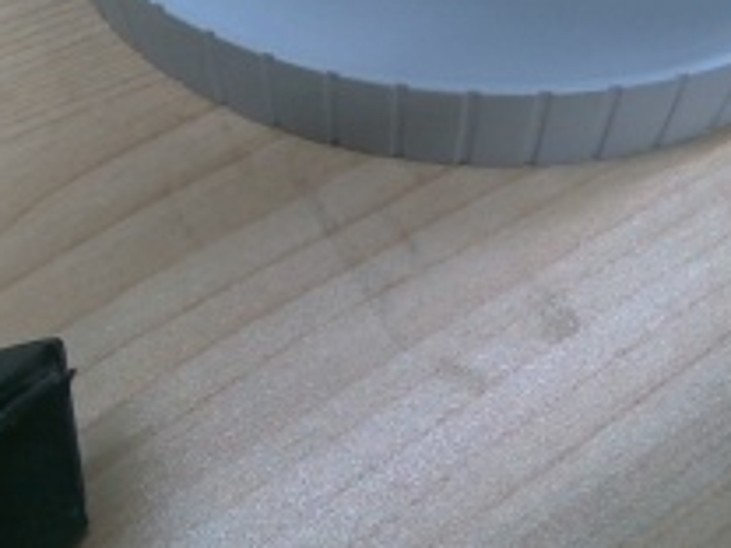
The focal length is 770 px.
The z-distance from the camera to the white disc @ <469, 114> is 11.9 cm.
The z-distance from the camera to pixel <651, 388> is 10.9 cm.
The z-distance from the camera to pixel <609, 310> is 11.5 cm.
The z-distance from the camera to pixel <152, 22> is 13.0 cm.
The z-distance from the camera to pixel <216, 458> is 10.5 cm.
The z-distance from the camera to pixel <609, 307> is 11.6 cm.
